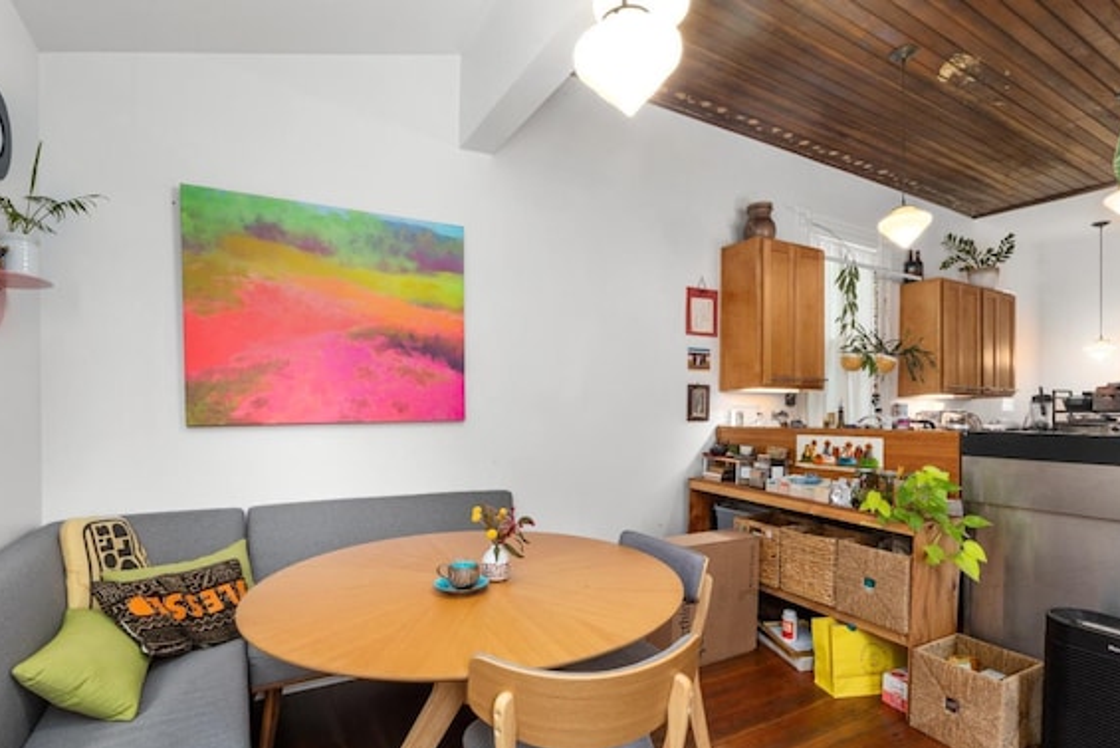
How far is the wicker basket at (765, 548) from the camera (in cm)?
313.1
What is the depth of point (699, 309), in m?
3.74
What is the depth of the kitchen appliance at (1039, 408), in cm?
501.0
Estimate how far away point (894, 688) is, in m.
2.51
